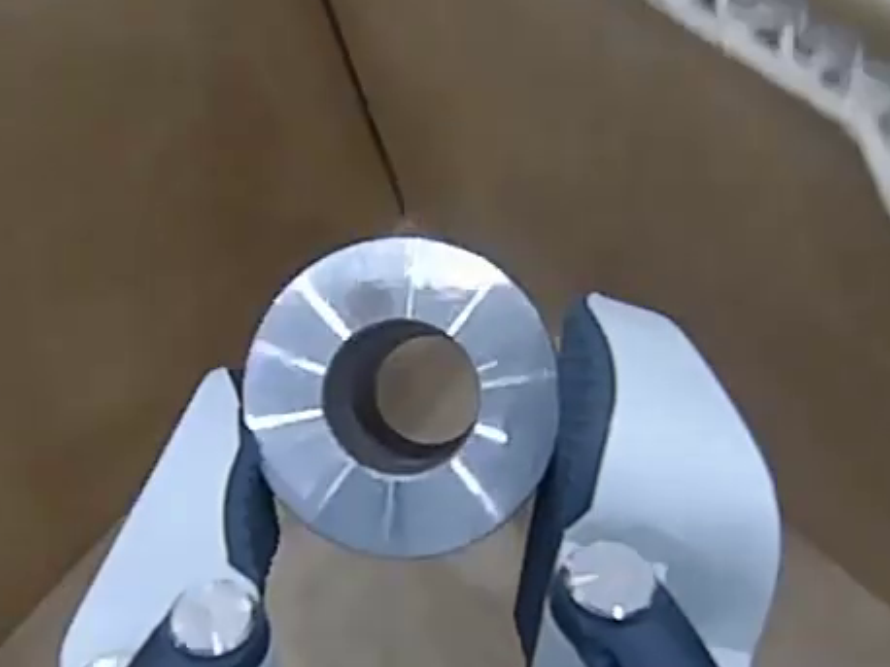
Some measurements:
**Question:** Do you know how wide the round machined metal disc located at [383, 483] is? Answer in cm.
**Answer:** 3.6

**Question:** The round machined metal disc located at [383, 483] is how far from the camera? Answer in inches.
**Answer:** 4.3

